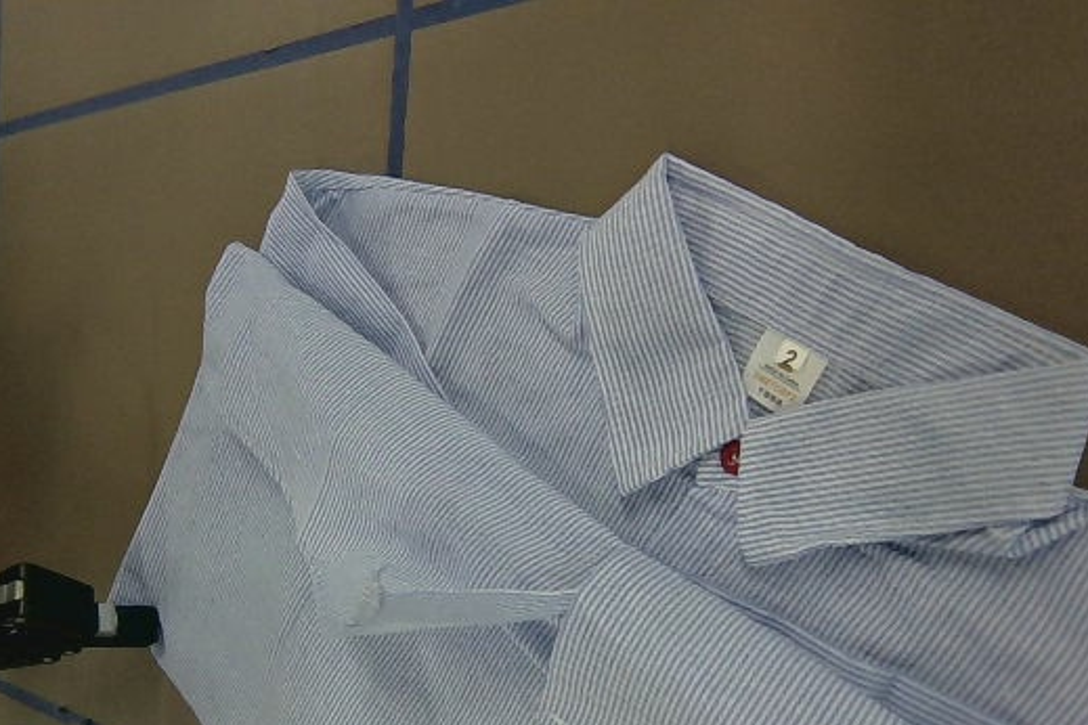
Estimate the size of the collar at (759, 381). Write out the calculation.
Real size ≈ 17.5 cm
Edge pixels: (582, 299), (1049, 515)
Size in pixels = sqrt((1049 - 582)^2 + (515 - 299)^2) = 515 px
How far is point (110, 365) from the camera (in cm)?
59.8
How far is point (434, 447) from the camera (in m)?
0.426
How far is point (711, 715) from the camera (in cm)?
32.6
